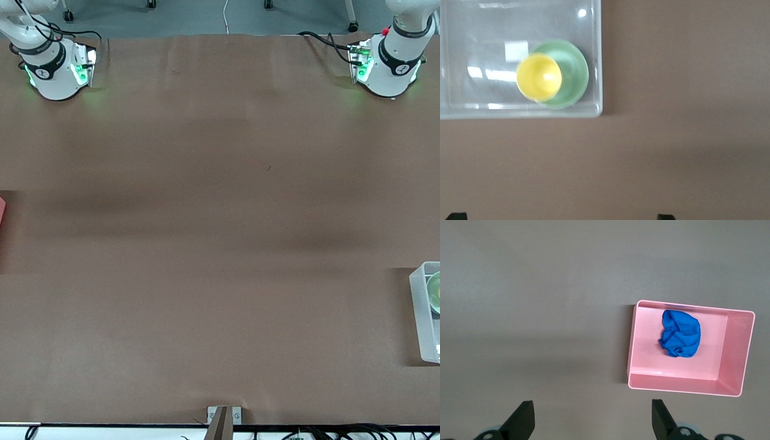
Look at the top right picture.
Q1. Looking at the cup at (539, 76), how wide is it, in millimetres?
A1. 73 millimetres, roughly.

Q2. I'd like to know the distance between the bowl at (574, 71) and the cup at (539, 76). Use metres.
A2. Close to 0.073 metres.

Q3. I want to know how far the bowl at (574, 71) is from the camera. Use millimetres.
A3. The bowl at (574, 71) sits about 554 millimetres away.

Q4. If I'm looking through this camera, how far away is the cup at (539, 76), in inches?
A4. It's about 19.9 inches away.

